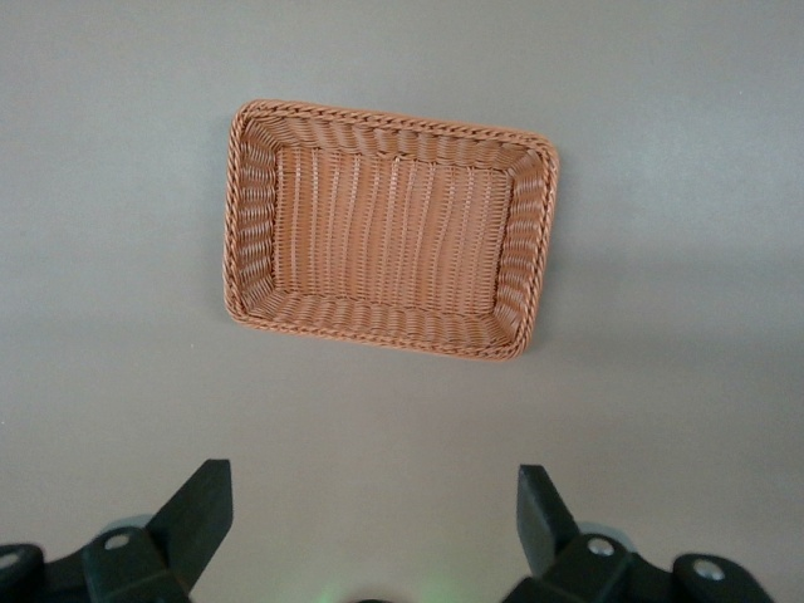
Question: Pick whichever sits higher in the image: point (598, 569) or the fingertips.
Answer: The fingertips

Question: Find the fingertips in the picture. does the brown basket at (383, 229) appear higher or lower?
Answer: Higher

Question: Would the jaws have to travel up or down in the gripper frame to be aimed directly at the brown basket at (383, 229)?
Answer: Up

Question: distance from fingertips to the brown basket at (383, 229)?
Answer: Roughly 43.6cm

